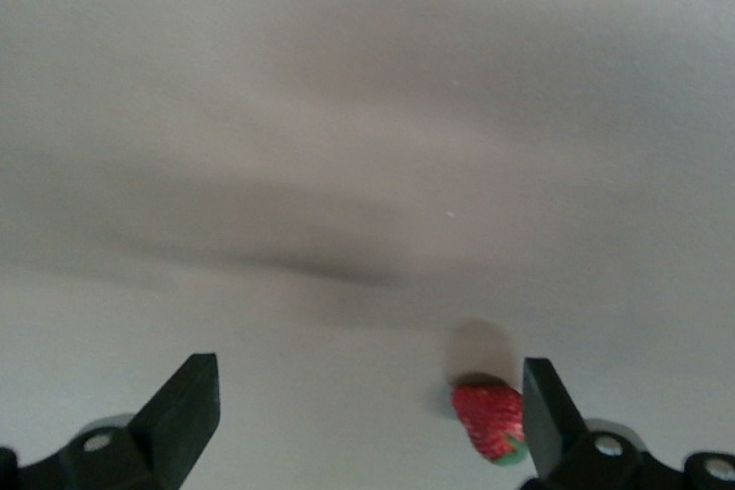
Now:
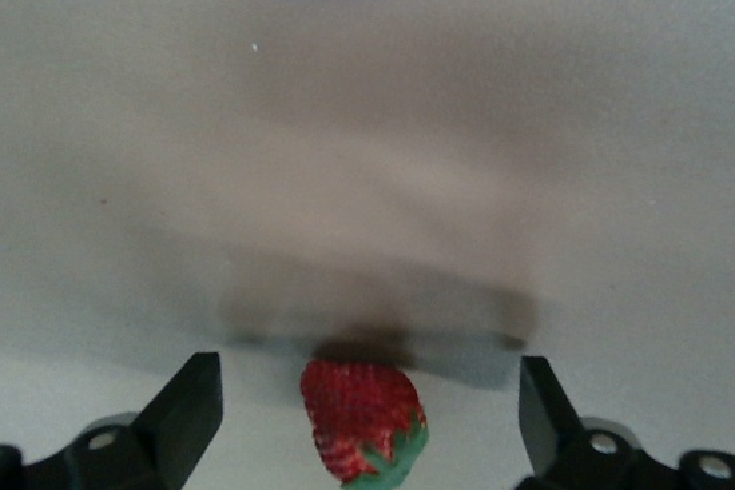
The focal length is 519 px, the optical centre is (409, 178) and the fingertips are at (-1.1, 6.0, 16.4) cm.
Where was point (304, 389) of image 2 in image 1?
[456, 404]
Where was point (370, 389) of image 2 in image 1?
[505, 401]
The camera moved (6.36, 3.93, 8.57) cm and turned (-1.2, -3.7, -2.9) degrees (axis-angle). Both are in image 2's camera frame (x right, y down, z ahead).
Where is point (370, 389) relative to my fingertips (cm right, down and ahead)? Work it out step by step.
Same point in image 1: (505, 401)
Lens distortion: small
Corrected for the turn = (505, 401) rotated by (1.2, 3.7, 2.9) degrees = (528, 397)
Parallax in x = 528 − 370 = 158 px
Pixels from centre = 528 − 409 = 119 px
Depth = (focal length × move right − pixels from centre × move ahead) / parallax = (519 × 6.36 − 119 × 8.57) / 158 = (3300.84 − 1019.83) / 158 = 2281.01 / 158 = 14.4 cm
Right of the camera = (x − centre x) × depth / focal length = (370 − 409) × 14.4 / 519 = -1.1 cm
Down from the camera = (y − centre y) × depth / focal length = (389 − 178) × 14.4 / 519 = 5.9 cm
Offset = (right, down, depth) − fingertips = (-1.1, 5.9, 14.4) − (-1.1, 6.0, 16.4) = (0.0, -0.1, -2.0) cm
Between the fingers? yes
